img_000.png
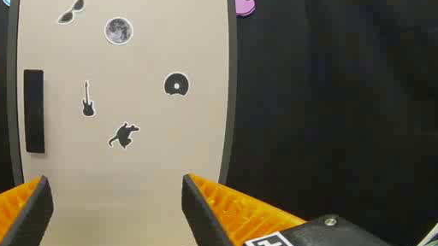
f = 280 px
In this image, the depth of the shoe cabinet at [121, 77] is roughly 40.5 centimeters.
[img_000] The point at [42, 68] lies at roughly 35.1 centimeters from the camera.
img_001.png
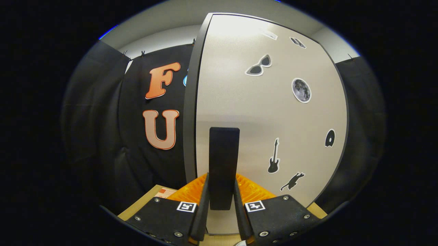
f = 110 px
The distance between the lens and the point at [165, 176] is 74.6 centimeters.
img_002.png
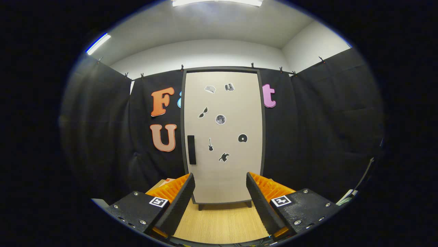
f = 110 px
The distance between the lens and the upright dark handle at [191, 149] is 46.6 centimeters.
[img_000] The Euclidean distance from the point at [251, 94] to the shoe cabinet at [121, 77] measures 87.1 centimeters.
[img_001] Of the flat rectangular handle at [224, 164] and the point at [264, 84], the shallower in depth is the flat rectangular handle at [224, 164].
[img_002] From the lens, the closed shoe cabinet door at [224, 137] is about 47.8 centimeters away.
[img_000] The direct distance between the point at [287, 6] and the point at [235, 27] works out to 88.1 centimeters.
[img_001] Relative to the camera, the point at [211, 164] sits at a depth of 12.4 centimeters.
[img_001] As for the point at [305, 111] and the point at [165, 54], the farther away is the point at [165, 54].
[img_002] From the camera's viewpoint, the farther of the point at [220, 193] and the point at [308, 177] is the point at [308, 177].
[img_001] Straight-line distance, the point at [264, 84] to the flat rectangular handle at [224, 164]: 14.0 centimeters.
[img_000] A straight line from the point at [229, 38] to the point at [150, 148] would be 25.1 centimeters long.
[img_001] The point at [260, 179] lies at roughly 15.8 centimeters from the camera.
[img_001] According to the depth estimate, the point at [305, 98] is 14.4 centimeters from the camera.
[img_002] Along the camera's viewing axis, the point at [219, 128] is 47.7 centimeters out.
